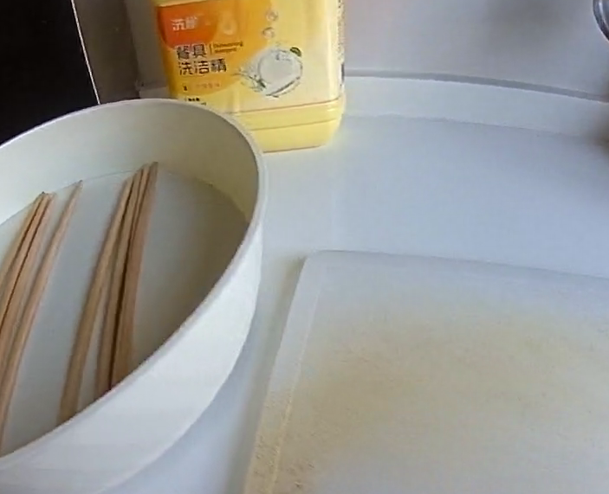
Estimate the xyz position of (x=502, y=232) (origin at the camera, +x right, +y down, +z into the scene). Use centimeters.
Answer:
(13.1, -1.3, 34.0)

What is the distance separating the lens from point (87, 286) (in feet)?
1.02

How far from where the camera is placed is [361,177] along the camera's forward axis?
15.71 inches

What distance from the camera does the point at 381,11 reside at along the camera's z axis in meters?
0.42

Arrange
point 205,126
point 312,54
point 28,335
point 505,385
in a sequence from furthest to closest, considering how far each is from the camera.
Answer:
point 312,54, point 205,126, point 28,335, point 505,385

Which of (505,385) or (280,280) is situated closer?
(505,385)

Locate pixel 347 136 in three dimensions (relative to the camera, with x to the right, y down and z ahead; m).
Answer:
(0.034, -0.096, 0.450)

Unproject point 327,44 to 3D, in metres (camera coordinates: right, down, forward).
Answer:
(0.011, -0.151, 0.374)

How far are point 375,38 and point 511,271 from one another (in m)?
0.25

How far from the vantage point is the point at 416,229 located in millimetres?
348

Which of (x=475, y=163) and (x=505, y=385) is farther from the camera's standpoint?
(x=475, y=163)

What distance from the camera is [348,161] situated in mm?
418

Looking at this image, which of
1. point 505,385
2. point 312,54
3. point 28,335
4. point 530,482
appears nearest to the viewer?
point 530,482

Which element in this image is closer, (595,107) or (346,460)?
(346,460)

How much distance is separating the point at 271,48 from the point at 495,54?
19.4cm

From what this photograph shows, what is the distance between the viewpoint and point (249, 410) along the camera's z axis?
0.26m

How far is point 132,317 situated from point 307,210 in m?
0.15

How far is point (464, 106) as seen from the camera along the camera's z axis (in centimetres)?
45.2

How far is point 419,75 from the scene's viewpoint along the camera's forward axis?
0.45 metres

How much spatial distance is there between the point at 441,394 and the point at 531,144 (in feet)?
0.91

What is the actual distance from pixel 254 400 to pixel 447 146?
27.2 cm

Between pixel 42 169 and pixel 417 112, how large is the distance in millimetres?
319

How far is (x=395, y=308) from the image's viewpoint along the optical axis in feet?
0.93
